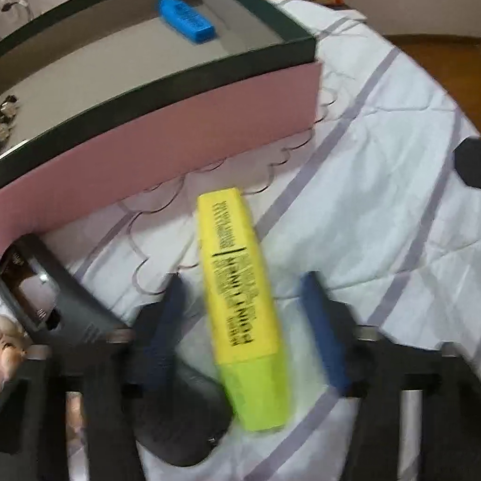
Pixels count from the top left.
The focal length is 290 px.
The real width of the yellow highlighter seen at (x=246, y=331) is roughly 2.4 centimetres.
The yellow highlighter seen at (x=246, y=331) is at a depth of 9.2 centimetres.
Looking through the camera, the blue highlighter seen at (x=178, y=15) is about 21.4 centimetres away.
